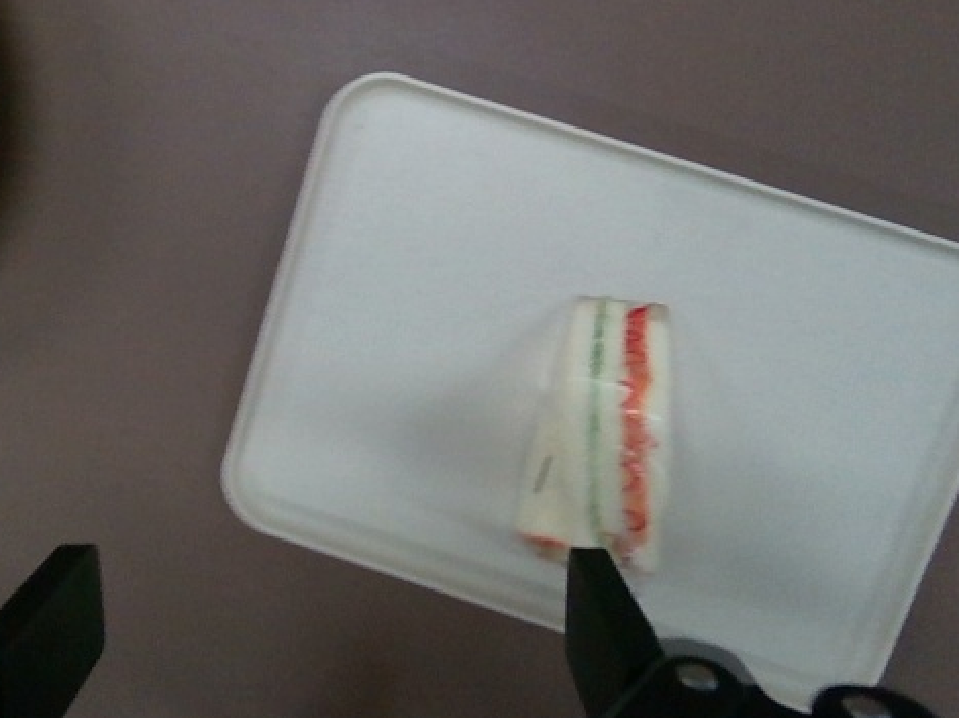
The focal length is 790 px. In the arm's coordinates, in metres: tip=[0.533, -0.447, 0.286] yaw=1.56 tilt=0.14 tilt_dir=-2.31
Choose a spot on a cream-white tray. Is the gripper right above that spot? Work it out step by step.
Cream-white tray: pixel (415, 253)
Spot straight below the gripper: (428, 359)
Error right in the image ~ -0.007 m
Error up in the image ~ 0.058 m
Image right, in the arm's axes = (cos(yaw), sin(yaw)) = (cos(1.56), sin(1.56)) = (0.011, 1.000)
Image up, in the arm's axes = (-sin(yaw), cos(yaw)) = (-1.000, 0.011)
Move = error right * image right + error up * image up = -0.007 * (0.011, 1.000) + 0.058 * (-1.000, 0.011) = (-0.058, -0.006) m
New position = tip + move = (0.533, -0.447) + (-0.058, -0.006) = (0.475, -0.453) m
Length of the move = sqrt((-0.058)**2 + (-0.006)**2) = 0.058 m
Lined up (within 0.02 m)? 0.058 >= 0.02, so no
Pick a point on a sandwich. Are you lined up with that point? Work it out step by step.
Sandwich: pixel (609, 437)
Spot straight below the gripper: (428, 359)
Error right in the image ~ 0.088 m
Error up in the image ~ -0.027 m
Image right, in the arm's axes = (cos(yaw), sin(yaw)) = (cos(1.56), sin(1.56)) = (0.011, 1.000)
Image up, in the arm's axes = (-sin(yaw), cos(yaw)) = (-1.000, 0.011)
Move = error right * image right + error up * image up = 0.088 * (0.011, 1.000) + (-0.027) * (-1.000, 0.011) = (0.028, 0.088) m
New position = tip + move = (0.533, -0.447) + (0.028, 0.088) = (0.561, -0.359) m
Length of the move = sqrt(0.028**2 + 0.088**2) = 0.092 m
Lined up (within 0.02 m)? 0.092 >= 0.02, so no
